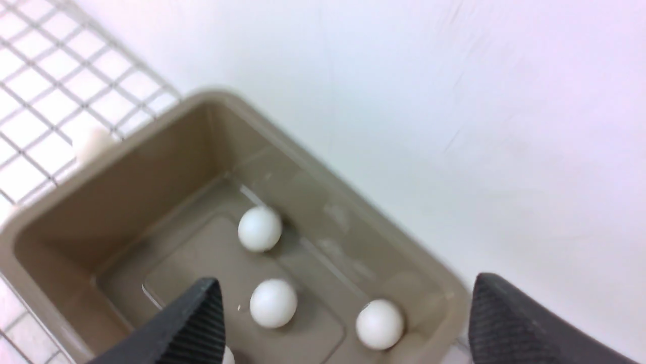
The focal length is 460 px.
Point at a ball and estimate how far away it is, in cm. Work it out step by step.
Position in the image: (274, 299)
Opposite edges: (273, 279), (273, 328)
Apparent size = 328 − 279 = 49 px
Actual size ≈ 3.8 cm
Distance = focal length × actual size / apparent size = 460 × 3.8 / 49 = 35.7 cm
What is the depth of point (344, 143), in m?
0.364
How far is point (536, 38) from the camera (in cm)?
19.1
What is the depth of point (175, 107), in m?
0.397
